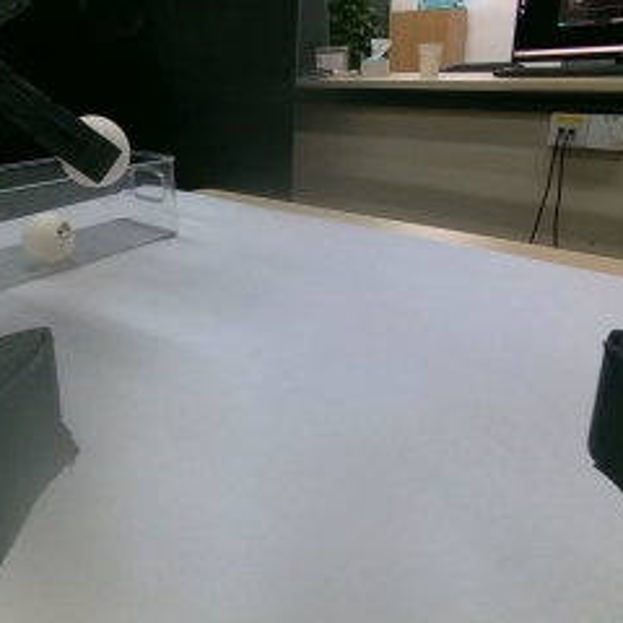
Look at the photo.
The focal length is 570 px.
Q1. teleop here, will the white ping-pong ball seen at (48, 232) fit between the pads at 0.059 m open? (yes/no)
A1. Yes.

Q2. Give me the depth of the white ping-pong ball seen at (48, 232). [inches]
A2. 16.9

